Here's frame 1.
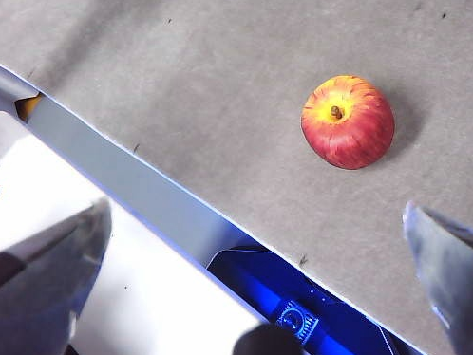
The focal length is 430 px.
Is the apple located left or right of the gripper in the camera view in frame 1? Right
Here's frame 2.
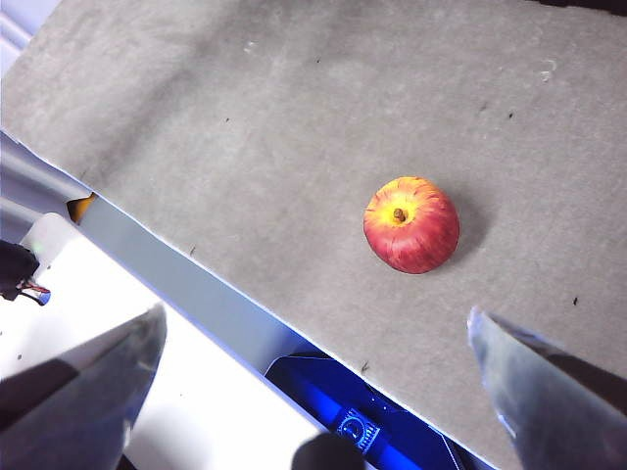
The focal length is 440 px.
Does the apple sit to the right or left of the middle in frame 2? Right
